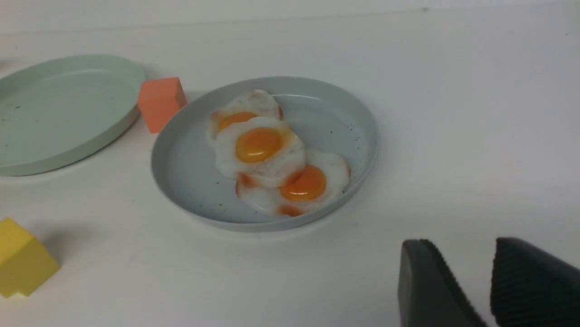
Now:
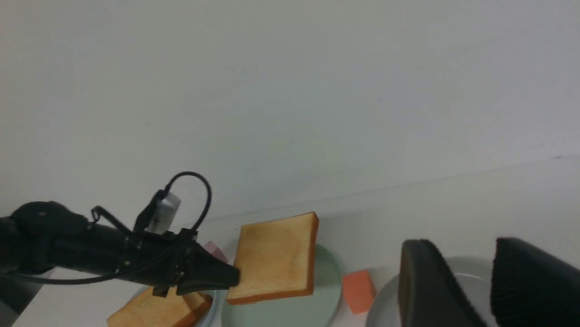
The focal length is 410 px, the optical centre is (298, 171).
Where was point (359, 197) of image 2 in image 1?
[196, 25]
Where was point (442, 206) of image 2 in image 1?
[292, 39]
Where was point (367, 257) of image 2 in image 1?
[189, 79]
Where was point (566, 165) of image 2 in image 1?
[431, 15]
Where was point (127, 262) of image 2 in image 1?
moved
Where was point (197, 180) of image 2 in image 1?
out of view
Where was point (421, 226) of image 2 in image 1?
[263, 55]
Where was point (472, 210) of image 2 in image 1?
[325, 44]
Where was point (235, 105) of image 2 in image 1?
out of view
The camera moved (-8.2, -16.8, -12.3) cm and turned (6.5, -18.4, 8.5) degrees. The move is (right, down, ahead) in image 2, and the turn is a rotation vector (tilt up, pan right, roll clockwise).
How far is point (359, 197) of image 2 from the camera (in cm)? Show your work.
Same point in image 1: (196, 25)
Lens distortion: small
With the camera's turn undone = (196, 25) rotated by (-6.5, 18.4, -8.5) degrees = (315, 86)
Shift in y = 86 - 197 = -111 px
Pixels from centre = 86 - 171 = -85 px
Depth = (focal length * move down - pixels from centre * move ahead) / shift = (410 * (-16.8) - (-85) * (-12.3)) / (-111) = (-6888 - 1045.5) / (-111) = -7933.5 / (-111) = 71.5 cm
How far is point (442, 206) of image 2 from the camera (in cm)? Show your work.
Same point in image 1: (292, 39)
Lens distortion: small
With the camera's turn undone = (292, 39) rotated by (-6.5, 18.4, -8.5) degrees = (409, 77)
Shift in y = 77 - 206 = -129 px
Pixels from centre = 77 - 171 = -94 px
Depth = (focal length * move down - pixels from centre * move ahead) / shift = (410 * (-16.8) - (-94) * (-12.3)) / (-129) = (-6888 - 1156.2) / (-129) = -8044.2 / (-129) = 62.4 cm
